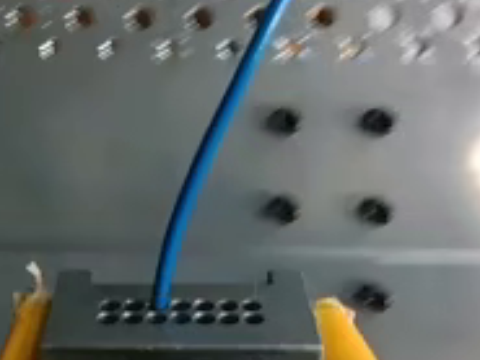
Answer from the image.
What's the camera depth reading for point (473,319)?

27.1cm from the camera.

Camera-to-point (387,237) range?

Approximately 26.8cm.

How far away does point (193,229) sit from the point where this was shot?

The camera is 26.6cm from point (193,229).

